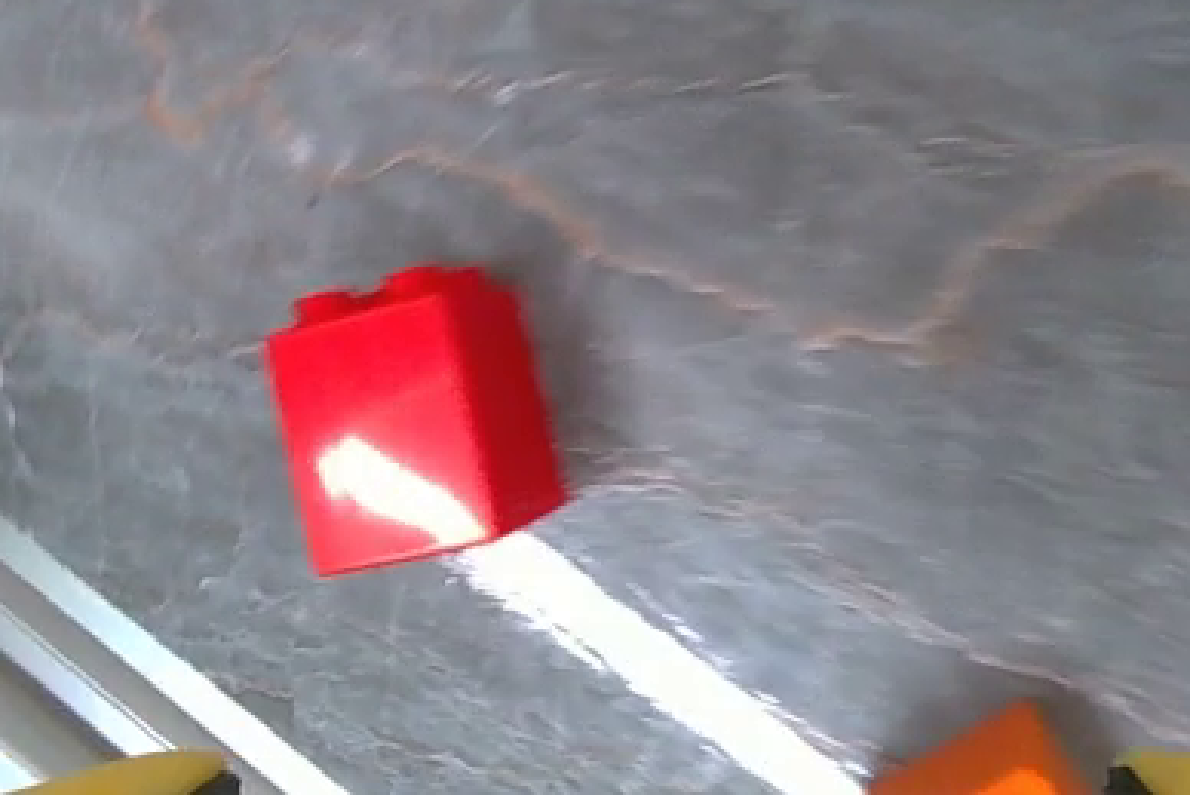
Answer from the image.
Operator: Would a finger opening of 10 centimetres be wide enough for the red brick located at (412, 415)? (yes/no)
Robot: Yes
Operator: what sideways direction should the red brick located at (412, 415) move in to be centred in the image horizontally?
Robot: Right
